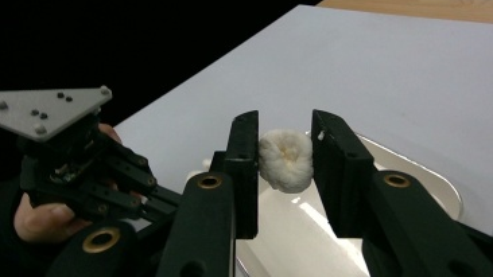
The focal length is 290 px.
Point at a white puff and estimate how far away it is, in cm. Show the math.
Pixel: (286, 145)
Edge pixels: (286, 129), (286, 192)
Span in pixels = 192 - 129 = 63 px
Physical span: about 2.0 cm
Distance from the camera = focal length * physical span / span in pixels = 290 * 2.0 / 63 = 9.2 cm
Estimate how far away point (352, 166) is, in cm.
7.3
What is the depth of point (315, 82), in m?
0.391
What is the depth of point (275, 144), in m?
0.095
